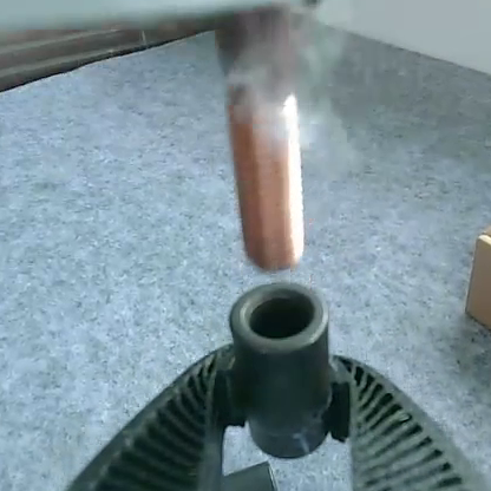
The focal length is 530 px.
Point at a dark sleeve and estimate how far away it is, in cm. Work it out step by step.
Location: (277, 362)
Edges: (237, 372), (330, 368)
Apparent size = √((330 - 237)² + (372 - 368)²) = 93 px
Real size ≈ 1.8 cm
Depth = focal length · real size / apparent size = 530 · 1.8 / 93 = 10.3 cm
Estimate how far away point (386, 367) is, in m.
0.257
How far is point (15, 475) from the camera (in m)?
0.223
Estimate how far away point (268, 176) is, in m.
0.079
